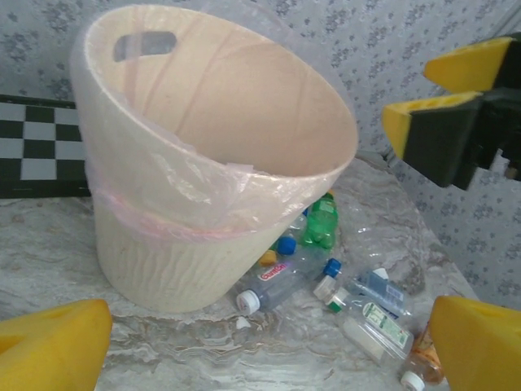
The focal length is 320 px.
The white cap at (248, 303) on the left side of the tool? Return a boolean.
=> True
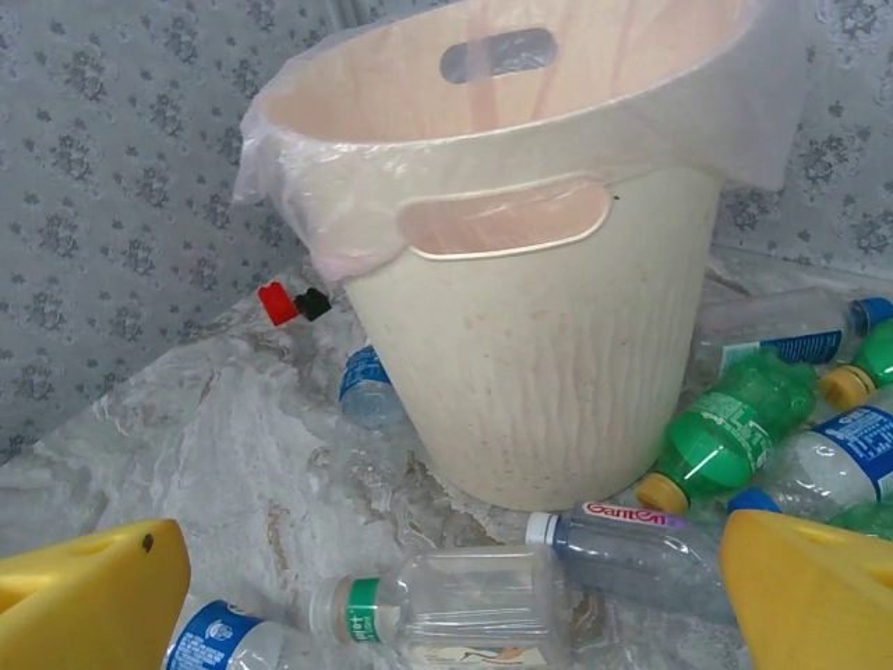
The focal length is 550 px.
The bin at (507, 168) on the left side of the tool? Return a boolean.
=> False
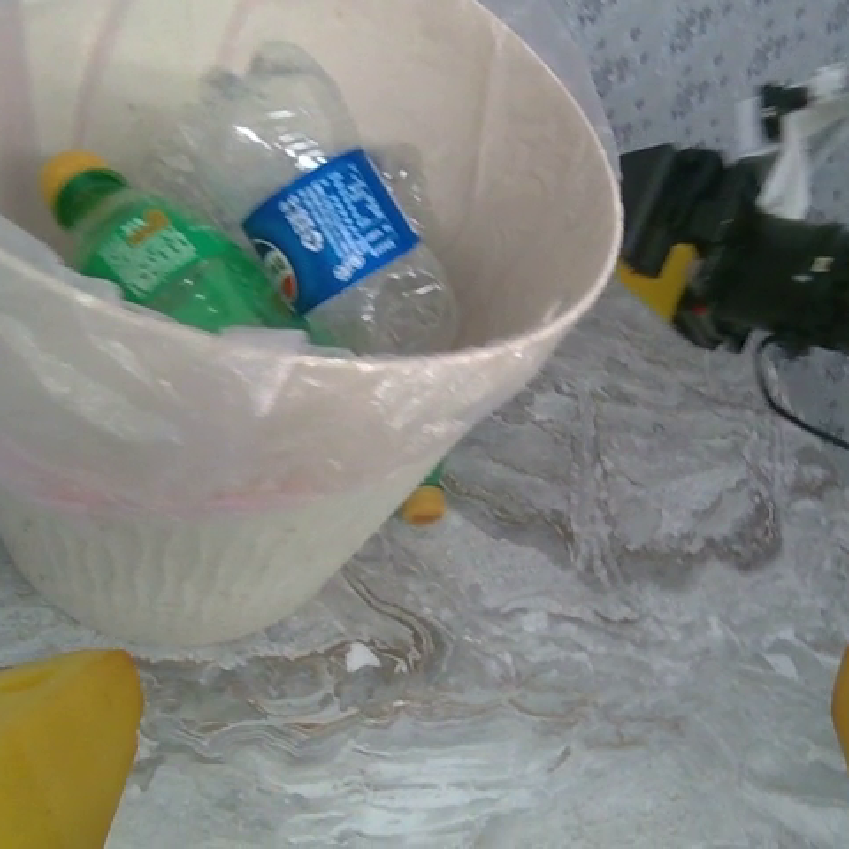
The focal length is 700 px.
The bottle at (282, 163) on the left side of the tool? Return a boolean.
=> True
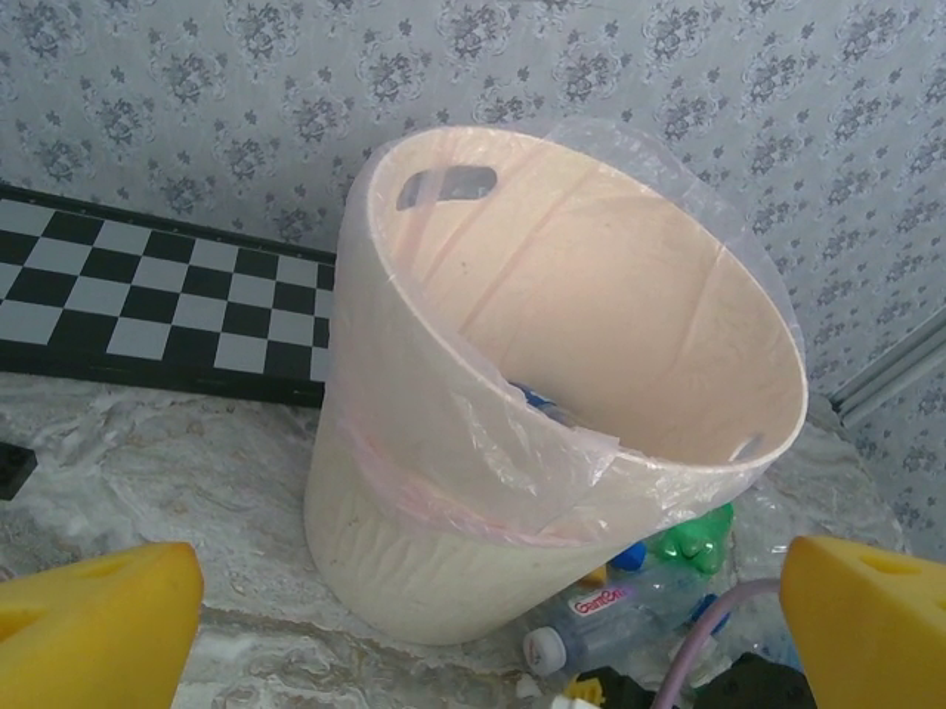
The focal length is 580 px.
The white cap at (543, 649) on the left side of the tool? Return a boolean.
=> False
